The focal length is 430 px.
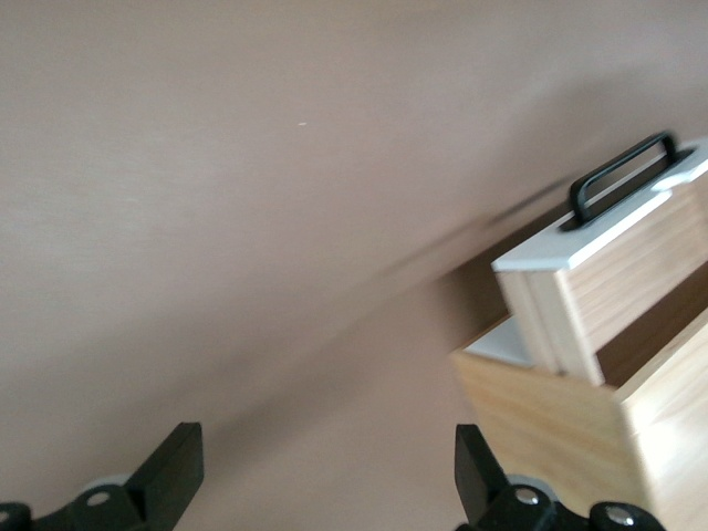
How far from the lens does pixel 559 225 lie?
41.2cm

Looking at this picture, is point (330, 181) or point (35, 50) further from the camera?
point (330, 181)

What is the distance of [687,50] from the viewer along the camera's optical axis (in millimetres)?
699

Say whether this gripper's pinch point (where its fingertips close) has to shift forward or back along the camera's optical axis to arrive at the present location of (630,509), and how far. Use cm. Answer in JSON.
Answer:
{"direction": "back", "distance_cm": 6.9}

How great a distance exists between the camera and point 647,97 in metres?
0.655

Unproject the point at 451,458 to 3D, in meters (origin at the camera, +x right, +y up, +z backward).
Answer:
(0.109, -0.218, -0.495)

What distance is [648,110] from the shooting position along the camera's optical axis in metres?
0.657

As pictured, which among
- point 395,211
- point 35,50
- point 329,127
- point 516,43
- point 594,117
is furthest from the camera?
point 594,117

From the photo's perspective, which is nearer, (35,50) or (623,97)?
(35,50)

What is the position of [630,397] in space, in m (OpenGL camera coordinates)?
(0.204, -0.096, -0.319)

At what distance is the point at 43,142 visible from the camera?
0.319 m

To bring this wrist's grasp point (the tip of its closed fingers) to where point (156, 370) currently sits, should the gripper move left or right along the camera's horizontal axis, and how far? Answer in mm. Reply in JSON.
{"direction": "left", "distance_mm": 158}

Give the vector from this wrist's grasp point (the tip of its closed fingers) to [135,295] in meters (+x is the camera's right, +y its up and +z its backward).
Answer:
(-0.171, 0.041, -0.184)

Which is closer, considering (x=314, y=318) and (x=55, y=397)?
(x=55, y=397)

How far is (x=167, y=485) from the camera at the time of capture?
0.122 meters

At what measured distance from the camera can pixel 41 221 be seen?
1.047 ft

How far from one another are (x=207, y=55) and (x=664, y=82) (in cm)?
69.6

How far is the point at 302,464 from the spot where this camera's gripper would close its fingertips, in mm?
284

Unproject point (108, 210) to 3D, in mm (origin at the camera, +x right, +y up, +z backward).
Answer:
(-198, 47, -339)

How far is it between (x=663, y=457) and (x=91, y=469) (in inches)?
17.85

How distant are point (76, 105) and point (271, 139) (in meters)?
0.153

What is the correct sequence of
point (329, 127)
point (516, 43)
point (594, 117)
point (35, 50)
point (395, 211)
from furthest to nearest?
point (594, 117), point (516, 43), point (395, 211), point (329, 127), point (35, 50)

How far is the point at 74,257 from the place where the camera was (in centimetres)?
32.9

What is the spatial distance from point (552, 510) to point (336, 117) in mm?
391

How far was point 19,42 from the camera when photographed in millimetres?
311

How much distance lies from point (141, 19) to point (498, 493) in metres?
0.412

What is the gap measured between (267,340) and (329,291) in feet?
0.249
